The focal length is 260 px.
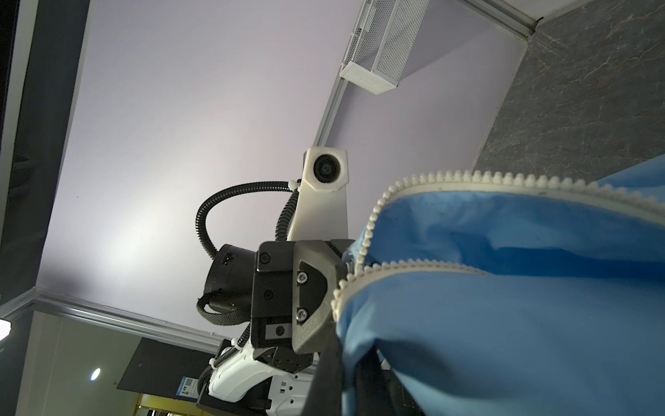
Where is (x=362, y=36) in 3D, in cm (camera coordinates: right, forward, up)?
(6.7, 56.7, 35.9)

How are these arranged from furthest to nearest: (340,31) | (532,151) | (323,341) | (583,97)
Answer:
(340,31), (532,151), (583,97), (323,341)

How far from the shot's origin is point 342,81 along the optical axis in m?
0.603

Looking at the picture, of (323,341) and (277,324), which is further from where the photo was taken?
(277,324)

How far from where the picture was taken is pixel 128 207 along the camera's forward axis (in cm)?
67.5

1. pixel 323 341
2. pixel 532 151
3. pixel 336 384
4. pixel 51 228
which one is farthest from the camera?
pixel 51 228

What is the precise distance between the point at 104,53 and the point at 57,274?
1.700 ft

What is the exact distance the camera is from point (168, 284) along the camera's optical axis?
724 mm

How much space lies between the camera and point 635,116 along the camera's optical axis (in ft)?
1.073

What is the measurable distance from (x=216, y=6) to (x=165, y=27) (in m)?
0.121

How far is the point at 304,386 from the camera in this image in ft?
1.358

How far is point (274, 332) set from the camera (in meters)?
0.168

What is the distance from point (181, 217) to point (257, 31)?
18.04 inches

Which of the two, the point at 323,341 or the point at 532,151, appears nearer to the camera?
the point at 323,341

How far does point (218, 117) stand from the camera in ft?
2.075

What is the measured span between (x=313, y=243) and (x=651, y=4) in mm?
588

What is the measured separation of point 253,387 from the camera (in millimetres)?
407

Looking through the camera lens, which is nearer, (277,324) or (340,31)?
(277,324)

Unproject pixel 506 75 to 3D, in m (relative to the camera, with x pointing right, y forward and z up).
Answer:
(0.445, 0.632, 0.317)

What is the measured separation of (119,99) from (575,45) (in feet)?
3.117

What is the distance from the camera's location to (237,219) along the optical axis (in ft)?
2.271

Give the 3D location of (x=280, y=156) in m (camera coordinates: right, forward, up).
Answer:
(-0.127, 0.658, 0.121)

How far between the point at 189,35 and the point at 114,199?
40.8 cm
